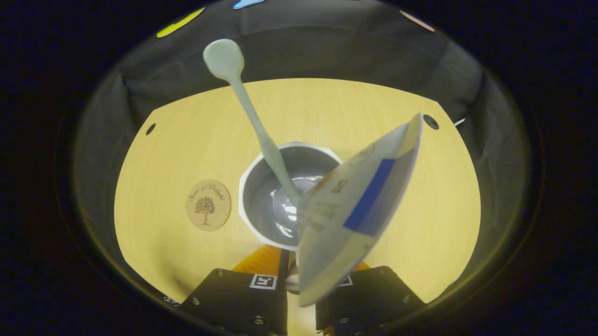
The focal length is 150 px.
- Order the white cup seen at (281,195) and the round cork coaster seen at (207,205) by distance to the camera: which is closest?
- The white cup
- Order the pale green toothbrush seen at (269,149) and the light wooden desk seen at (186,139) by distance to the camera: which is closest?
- The pale green toothbrush
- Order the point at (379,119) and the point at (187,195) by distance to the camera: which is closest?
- The point at (187,195)
